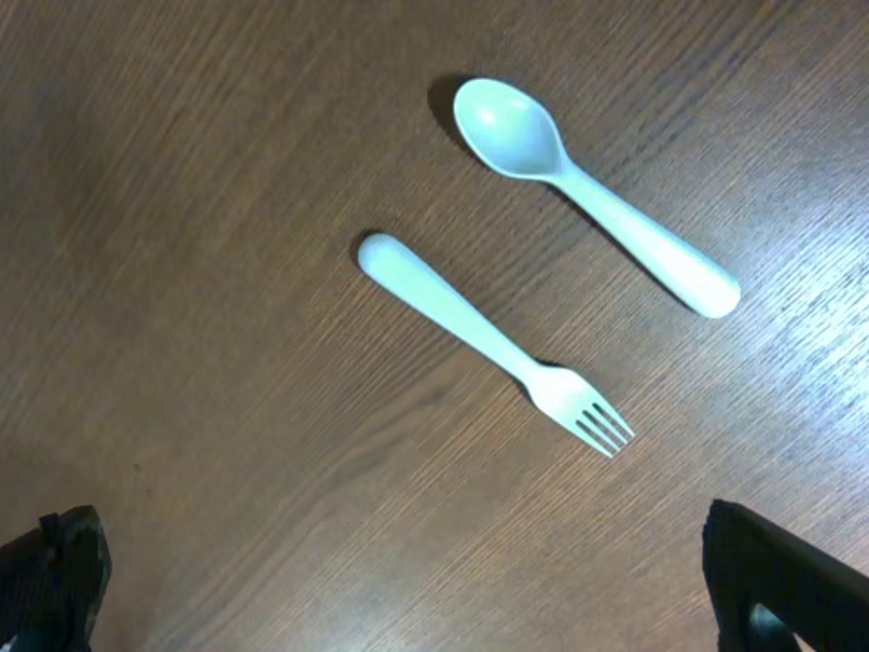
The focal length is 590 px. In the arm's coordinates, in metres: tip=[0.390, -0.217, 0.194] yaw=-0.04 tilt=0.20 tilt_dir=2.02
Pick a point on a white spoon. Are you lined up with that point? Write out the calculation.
White spoon: at (506, 124)
Spot straight below the gripper: (431, 297)
Gap right in the picture ≈ 0.031 m
Gap up in the picture ≈ 0.079 m
Picture right, in the arm's axes = (cos(yaw), sin(yaw)) = (cos(-0.04), sin(-0.04)) = (0.999, -0.040)
Picture up, in the arm's axes = (-sin(yaw), cos(yaw)) = (0.040, 0.999)
Move = gap right × picture right + gap up × picture up = 0.031 × (0.999, -0.040) + 0.079 × (0.040, 0.999) = (0.034, 0.078) m
Goal = tip + move = (0.390, -0.217) + (0.034, 0.078) = (0.424, -0.139) m
Distance to move = √(0.034² + 0.078²) = 0.085 m
Lined up (within 0.02 m)? 0.085 ≥ 0.02, so no
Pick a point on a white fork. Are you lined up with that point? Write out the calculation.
White fork: at (562, 392)
Spot straight below the gripper: (431, 297)
Gap right in the picture ≈ 0.066 m
Gap up in the picture ≈ -0.046 m
Picture right, in the arm's axes = (cos(yaw), sin(yaw)) = (cos(-0.04), sin(-0.04)) = (0.999, -0.040)
Picture up, in the arm's axes = (-sin(yaw), cos(yaw)) = (0.040, 0.999)
Move = gap right × picture right + gap up × picture up = 0.066 × (0.999, -0.040) + (-0.046) × (0.040, 0.999) = (0.064, -0.049) m
Goal = tip + move = (0.390, -0.217) + (0.064, -0.049) = (0.454, -0.266) m
Distance to move = √(0.064² + (-0.049)²) = 0.081 m
Lined up (within 0.02 m)? 0.081 ≥ 0.02, so no
